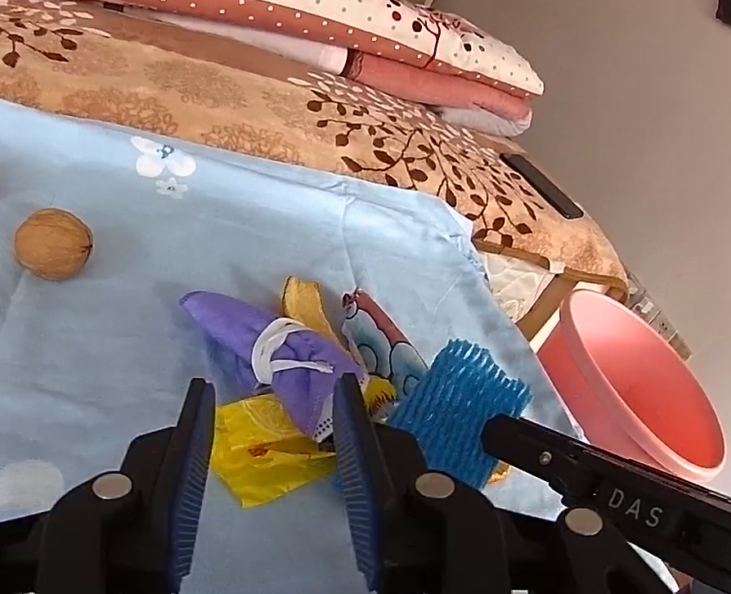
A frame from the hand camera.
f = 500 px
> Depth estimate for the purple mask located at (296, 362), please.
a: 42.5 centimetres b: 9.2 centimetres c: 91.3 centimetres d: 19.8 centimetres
d: 19.8 centimetres
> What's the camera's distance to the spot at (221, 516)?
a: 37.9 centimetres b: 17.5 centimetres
b: 17.5 centimetres
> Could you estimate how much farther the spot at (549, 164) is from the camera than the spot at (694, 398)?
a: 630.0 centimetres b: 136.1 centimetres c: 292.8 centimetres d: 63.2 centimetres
b: 136.1 centimetres
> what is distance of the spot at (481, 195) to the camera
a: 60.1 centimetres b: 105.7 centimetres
a: 60.1 centimetres
